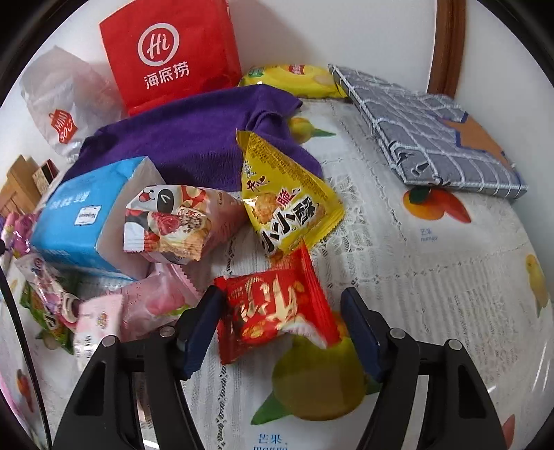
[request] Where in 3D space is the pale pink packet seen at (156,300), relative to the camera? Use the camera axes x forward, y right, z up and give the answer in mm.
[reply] [101, -69, -36]
